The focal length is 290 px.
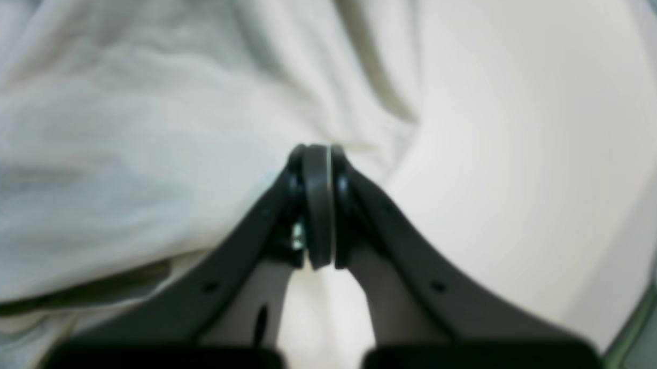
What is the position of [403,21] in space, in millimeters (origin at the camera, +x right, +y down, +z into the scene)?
(47, -101, 182)

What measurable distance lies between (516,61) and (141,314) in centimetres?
26.5

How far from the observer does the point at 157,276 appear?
0.506 ft

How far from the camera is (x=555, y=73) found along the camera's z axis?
0.232 m

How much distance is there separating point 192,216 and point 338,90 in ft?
0.350

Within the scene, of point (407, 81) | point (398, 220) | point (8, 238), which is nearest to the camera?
point (398, 220)

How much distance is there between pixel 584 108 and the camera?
0.816 feet

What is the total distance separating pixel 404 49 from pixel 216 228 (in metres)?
0.155

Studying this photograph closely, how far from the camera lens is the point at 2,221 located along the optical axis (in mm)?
128

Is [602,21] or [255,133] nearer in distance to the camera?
[255,133]

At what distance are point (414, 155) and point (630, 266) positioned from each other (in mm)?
304

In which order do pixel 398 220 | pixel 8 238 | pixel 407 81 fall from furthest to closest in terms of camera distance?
1. pixel 407 81
2. pixel 8 238
3. pixel 398 220

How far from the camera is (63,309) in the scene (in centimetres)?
14.1

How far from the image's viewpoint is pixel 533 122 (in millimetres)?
230

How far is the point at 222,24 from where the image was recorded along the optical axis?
0.484 feet

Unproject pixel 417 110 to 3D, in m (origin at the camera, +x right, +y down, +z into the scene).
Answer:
(0.059, -0.048, 0.193)

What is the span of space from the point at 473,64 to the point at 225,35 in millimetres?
163

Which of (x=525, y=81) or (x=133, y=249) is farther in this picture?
(x=525, y=81)

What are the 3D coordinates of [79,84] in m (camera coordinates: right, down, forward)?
(-0.113, -0.045, 0.131)

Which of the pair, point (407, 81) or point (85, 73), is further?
point (407, 81)

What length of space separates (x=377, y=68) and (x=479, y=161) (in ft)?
0.344

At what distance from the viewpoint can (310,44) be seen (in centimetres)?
16.3

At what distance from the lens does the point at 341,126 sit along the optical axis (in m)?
0.176
